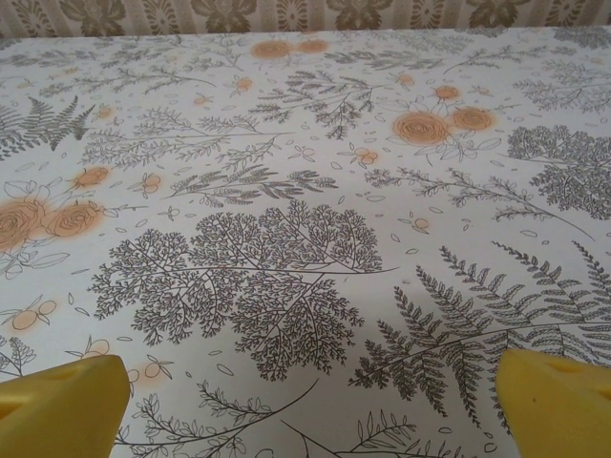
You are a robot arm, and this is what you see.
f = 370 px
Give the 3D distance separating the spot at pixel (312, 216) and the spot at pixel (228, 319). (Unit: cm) 7.8 cm
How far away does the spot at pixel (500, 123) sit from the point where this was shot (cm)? 27.4 cm
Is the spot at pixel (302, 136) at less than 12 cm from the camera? No
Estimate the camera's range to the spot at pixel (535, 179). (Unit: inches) 9.3 in
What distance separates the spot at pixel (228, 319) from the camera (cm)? 18.3 cm
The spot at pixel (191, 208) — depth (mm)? 232 mm
